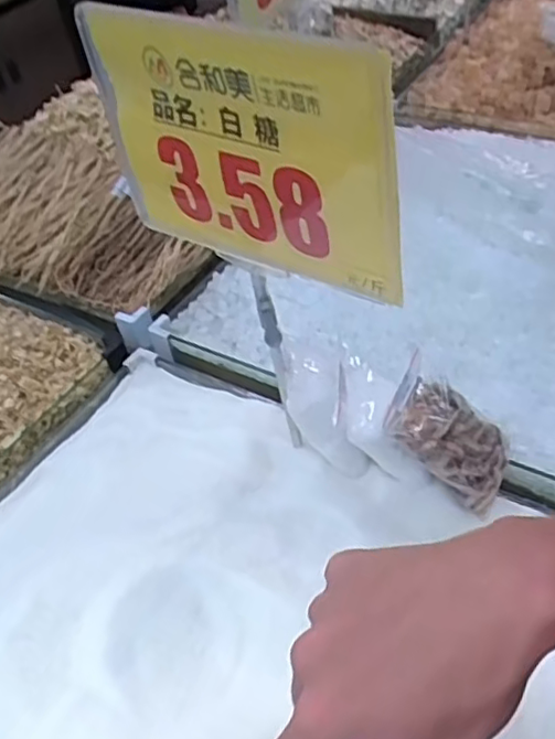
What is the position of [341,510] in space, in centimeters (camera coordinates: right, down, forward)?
(7.2, 15.8, 77.9)

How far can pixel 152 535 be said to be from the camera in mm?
736

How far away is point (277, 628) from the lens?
655mm

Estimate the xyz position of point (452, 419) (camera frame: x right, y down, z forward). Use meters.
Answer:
(0.193, 0.056, 0.768)

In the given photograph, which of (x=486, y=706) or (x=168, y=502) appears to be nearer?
(x=486, y=706)

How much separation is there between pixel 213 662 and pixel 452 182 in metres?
0.694

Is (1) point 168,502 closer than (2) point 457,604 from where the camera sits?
No

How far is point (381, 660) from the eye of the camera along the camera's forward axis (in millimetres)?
251

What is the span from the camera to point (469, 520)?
79.4 cm

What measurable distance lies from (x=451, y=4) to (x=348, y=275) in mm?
1419

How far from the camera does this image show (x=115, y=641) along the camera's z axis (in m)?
0.640

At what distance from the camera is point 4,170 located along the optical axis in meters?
1.339

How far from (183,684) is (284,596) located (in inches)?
4.87

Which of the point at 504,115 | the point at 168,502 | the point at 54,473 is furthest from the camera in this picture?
the point at 504,115

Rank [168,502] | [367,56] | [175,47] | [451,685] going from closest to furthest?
[451,685] → [367,56] → [175,47] → [168,502]

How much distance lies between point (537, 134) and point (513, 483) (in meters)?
0.822

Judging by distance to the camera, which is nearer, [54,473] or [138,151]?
[138,151]

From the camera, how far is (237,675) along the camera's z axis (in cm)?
62.4

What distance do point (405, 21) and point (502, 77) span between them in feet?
0.917

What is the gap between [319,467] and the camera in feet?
2.714

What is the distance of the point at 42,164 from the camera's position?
132.0 centimetres

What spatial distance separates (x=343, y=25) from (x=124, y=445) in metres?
1.174

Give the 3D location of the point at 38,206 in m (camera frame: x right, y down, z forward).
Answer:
(-0.422, -0.287, 1.255)
